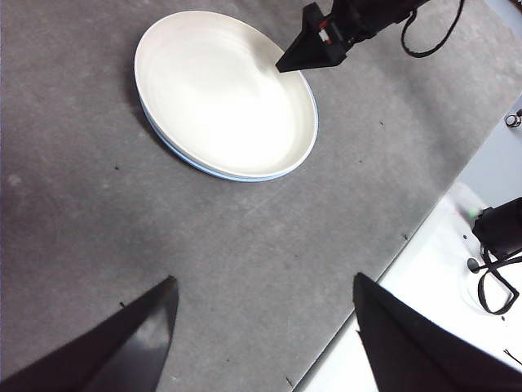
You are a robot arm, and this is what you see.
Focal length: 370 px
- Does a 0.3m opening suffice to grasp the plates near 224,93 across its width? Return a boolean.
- true
